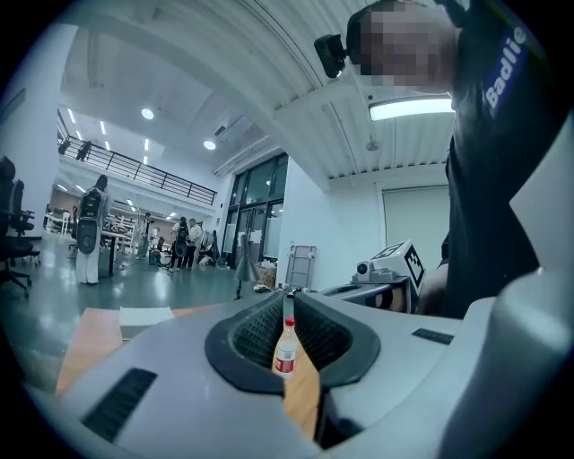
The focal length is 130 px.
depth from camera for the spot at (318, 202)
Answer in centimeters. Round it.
approx. 307 cm
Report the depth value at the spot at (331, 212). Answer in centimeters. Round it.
approx. 286 cm
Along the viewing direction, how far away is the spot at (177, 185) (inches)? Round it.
approx. 176 in
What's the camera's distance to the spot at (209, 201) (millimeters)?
approx. 5668 mm
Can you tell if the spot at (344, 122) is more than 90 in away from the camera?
no
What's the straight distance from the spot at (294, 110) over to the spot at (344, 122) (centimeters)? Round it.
approx. 69 cm
